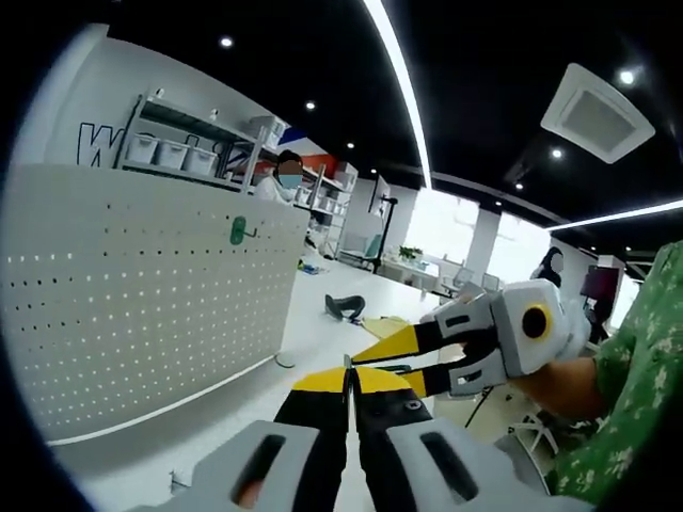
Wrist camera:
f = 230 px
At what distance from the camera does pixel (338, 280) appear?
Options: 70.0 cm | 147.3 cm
147.3 cm
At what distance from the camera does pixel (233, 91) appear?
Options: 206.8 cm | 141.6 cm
206.8 cm
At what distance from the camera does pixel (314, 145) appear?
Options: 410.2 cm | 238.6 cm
410.2 cm
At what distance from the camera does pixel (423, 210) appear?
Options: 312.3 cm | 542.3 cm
542.3 cm
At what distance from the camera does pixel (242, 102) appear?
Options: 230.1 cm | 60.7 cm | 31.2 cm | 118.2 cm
230.1 cm
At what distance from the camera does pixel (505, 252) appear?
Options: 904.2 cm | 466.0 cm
466.0 cm
